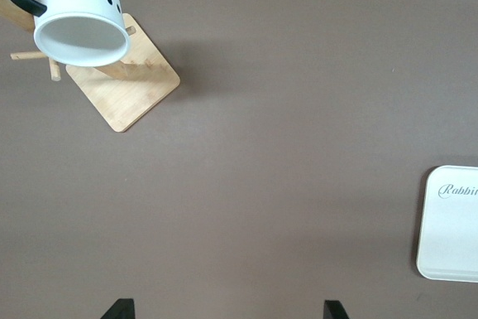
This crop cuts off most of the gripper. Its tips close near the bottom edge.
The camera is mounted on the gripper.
What planar nudge makes the fingers point straight at the white cup?
6.5 inches left, then 8.7 inches up
Work out how much the end effector should move sideways and vertically to point at the black handle.
7.4 inches left, then 8.8 inches up
how far ahead along the gripper direction is the white cup
7.2 inches
What's the camera's distance to the black handle?
11.6 inches
